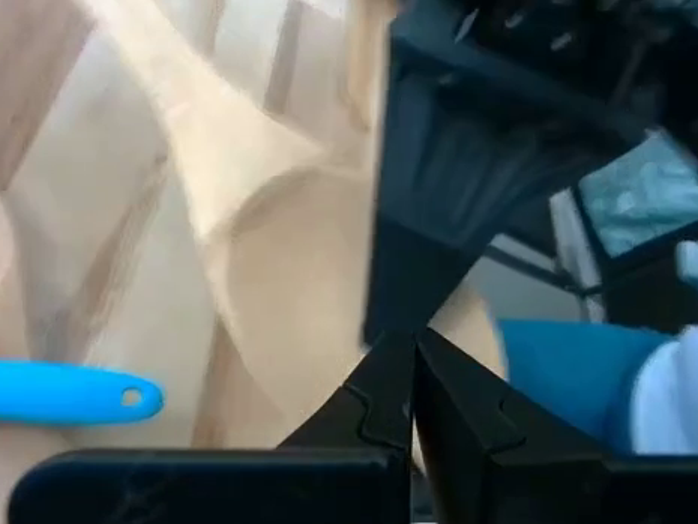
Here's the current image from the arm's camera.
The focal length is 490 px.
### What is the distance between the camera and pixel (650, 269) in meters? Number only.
1.798

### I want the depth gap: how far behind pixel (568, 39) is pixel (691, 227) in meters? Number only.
1.597

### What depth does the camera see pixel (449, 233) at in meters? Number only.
0.122

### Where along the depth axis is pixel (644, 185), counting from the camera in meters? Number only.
1.869

